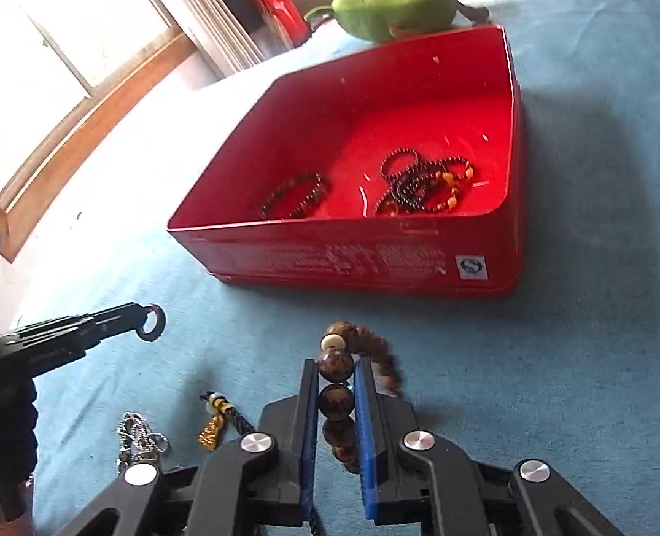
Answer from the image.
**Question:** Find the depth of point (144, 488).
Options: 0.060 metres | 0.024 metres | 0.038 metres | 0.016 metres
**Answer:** 0.060 metres

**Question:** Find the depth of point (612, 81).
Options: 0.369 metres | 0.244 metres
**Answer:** 0.244 metres

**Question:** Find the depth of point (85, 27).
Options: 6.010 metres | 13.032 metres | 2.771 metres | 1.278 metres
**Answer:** 1.278 metres

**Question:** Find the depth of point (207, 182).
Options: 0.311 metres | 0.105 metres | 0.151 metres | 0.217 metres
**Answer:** 0.311 metres

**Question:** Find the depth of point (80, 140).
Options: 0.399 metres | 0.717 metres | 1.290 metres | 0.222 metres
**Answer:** 1.290 metres

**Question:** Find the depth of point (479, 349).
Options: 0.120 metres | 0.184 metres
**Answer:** 0.184 metres

